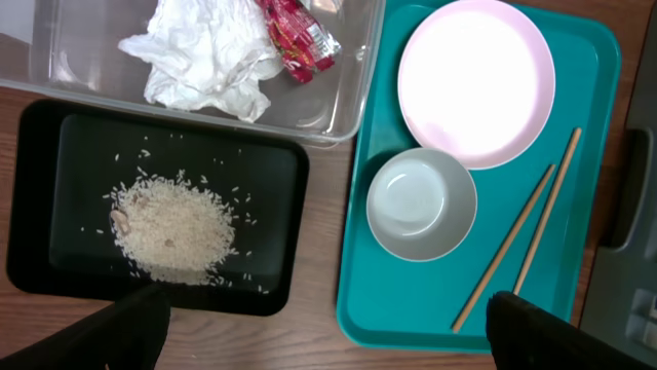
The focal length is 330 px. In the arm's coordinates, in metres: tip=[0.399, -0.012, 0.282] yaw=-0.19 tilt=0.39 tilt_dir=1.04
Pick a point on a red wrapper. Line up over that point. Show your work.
Red wrapper: at (309, 47)
Going straight down, the gripper lands at: (294, 194)
Error right in the picture ≈ 0.013 m
Error up in the picture ≈ 0.153 m
Picture right, in the arm's axes = (cos(yaw), sin(yaw)) = (cos(-0.19), sin(-0.19)) = (0.982, -0.189)
Picture up, in the arm's axes = (-sin(yaw), cos(yaw)) = (0.189, 0.982)
Move = error right · picture right + error up · picture up = 0.013 · (0.982, -0.189) + 0.153 · (0.189, 0.982) = (0.042, 0.148) m
New position = tip + move = (0.399, -0.012) + (0.042, 0.148) = (0.441, 0.136) m
Length of the move = √(0.042² + 0.148²) = 0.154 m
Already lined up (within 0.02 m)? 0.154 ≥ 0.02, so no
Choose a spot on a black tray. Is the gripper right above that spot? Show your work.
Black tray: at (67, 261)
Going straight down, the gripper lands at: (294, 194)
Error right in the picture ≈ -0.246 m
Error up in the picture ≈ -0.074 m
Picture right, in the arm's axes = (cos(yaw), sin(yaw)) = (cos(-0.19), sin(-0.19)) = (0.982, -0.189)
Picture up, in the arm's axes = (-sin(yaw), cos(yaw)) = (0.189, 0.982)
Move = error right · picture right + error up · picture up = -0.246 · (0.982, -0.189) + (-0.074) · (0.189, 0.982) = (-0.256, -0.026) m
New position = tip + move = (0.399, -0.012) + (-0.256, -0.026) = (0.143, -0.038) m
Length of the move = √((-0.256)² + (-0.026)²) = 0.257 m
Lined up (within 0.02 m)? 0.257 ≥ 0.02, so no
